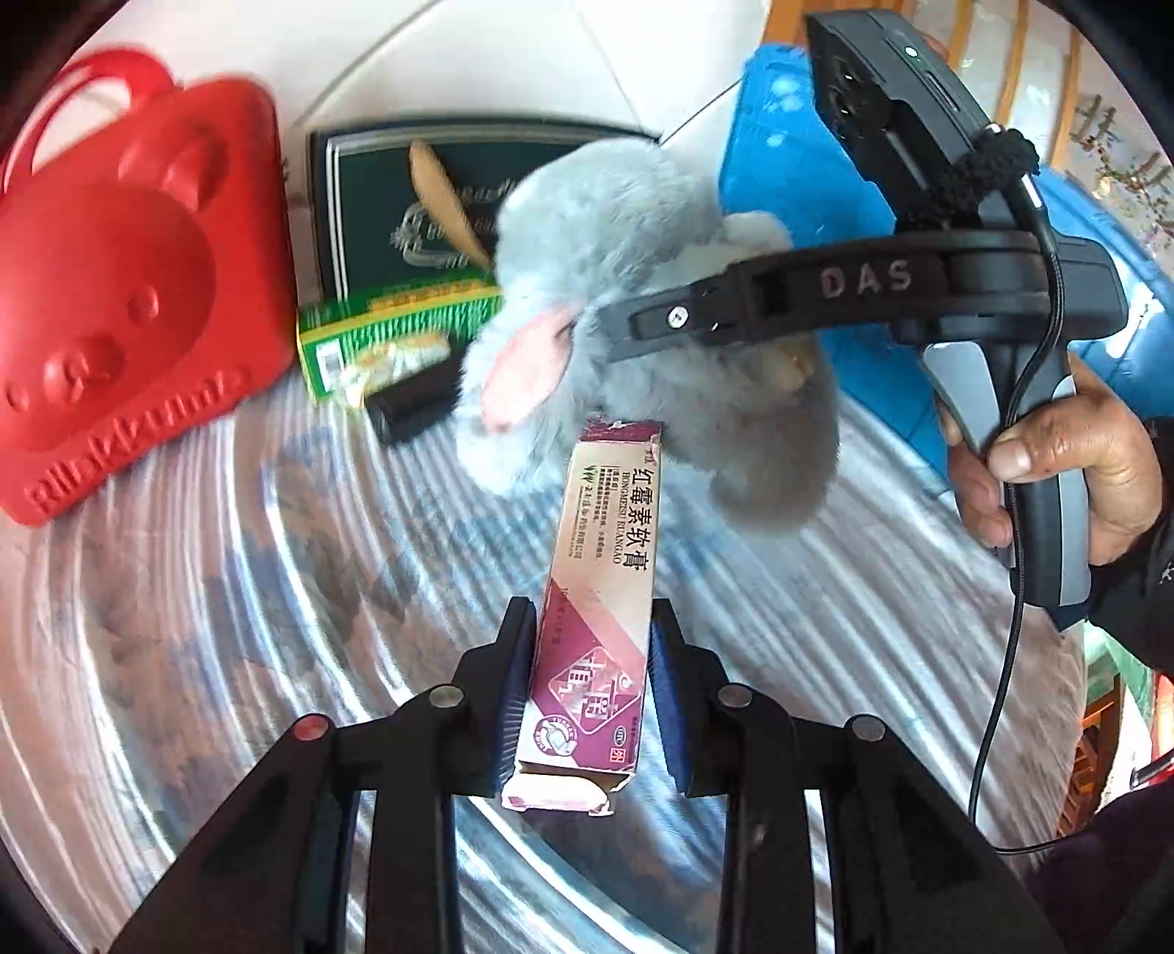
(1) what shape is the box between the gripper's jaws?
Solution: it's a long, narrow rectangular box.
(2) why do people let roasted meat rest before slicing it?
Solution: resting helps the meat hold on to its juices when you cut it.
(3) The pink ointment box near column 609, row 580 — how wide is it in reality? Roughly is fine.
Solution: roughly 0.03 metres
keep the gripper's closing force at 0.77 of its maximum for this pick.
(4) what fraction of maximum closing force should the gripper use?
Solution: 0.77 of maximum
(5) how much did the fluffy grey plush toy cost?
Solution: can't tell from the photo
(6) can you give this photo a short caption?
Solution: gripper at work on a cluttered table
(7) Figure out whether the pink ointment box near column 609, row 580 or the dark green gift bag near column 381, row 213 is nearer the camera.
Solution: the pink ointment box
